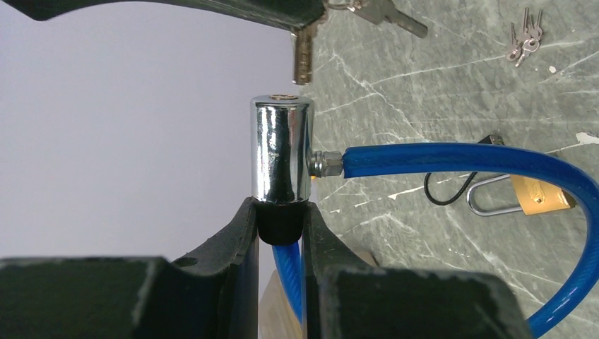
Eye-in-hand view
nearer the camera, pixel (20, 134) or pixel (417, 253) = Pixel (417, 253).
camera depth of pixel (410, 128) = 51.1 centimetres.
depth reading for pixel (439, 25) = 44.7 centimetres.
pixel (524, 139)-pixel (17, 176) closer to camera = Pixel (524, 139).
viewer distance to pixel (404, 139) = 52.4 centimetres.
